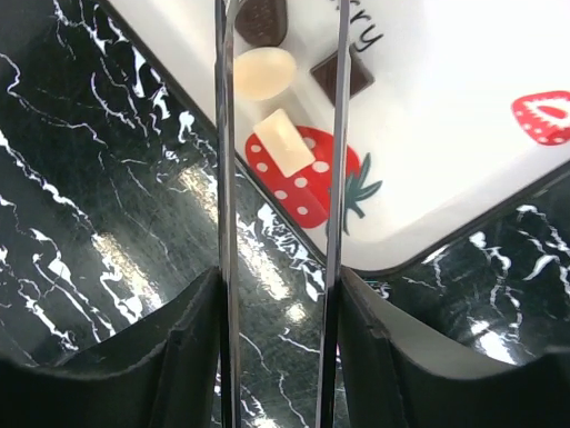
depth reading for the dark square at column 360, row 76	246 millimeters.
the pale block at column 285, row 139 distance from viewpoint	253 millimeters.
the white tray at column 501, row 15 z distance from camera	229 millimeters.
